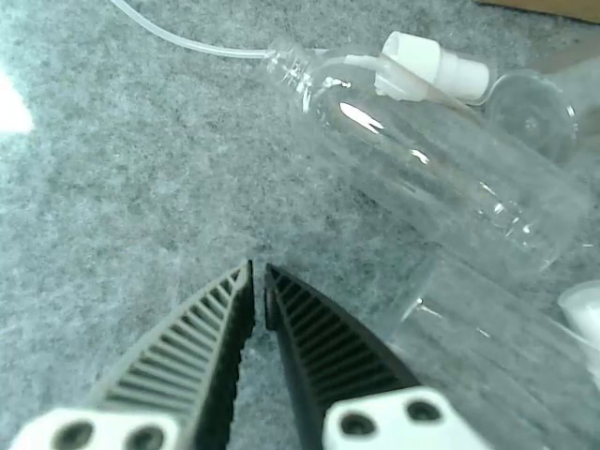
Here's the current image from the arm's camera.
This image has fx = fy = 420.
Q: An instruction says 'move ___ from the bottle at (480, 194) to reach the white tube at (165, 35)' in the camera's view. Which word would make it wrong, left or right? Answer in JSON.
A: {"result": "right"}
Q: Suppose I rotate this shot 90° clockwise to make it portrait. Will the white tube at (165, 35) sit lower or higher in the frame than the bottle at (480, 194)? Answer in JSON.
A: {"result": "higher"}
